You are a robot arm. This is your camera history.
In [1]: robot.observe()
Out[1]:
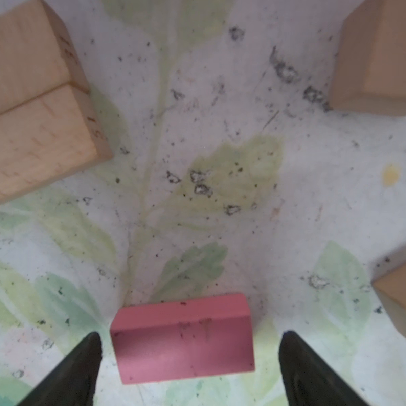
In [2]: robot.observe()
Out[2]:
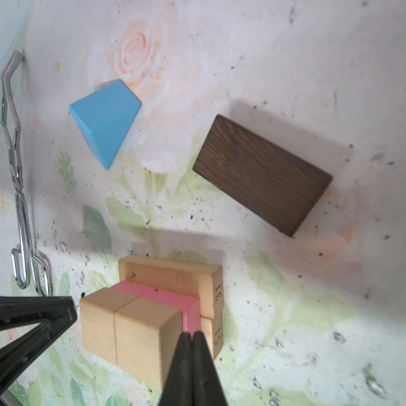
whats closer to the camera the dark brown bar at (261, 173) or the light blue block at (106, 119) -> dark brown bar
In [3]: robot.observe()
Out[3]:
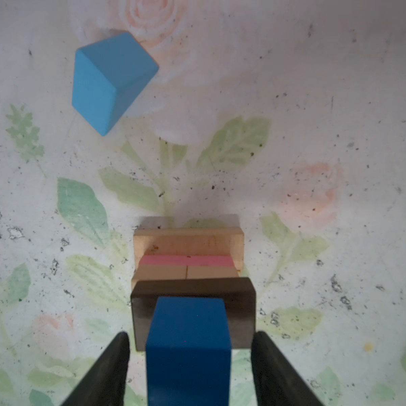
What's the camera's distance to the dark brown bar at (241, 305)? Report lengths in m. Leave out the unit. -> 0.107
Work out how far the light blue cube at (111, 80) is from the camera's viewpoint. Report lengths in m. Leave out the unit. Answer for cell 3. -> 0.122
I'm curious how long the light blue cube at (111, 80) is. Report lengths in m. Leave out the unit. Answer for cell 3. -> 0.055
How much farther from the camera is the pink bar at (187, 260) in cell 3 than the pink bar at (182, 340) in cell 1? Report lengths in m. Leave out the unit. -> 0.049
